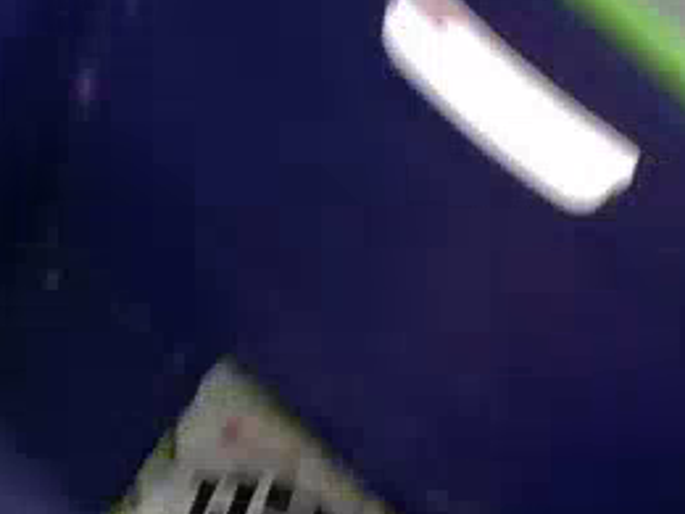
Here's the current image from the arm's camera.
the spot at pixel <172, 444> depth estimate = 48.4 cm.
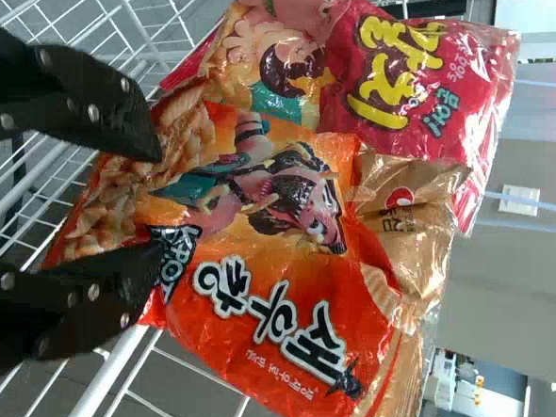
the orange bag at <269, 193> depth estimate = 17.3 cm.
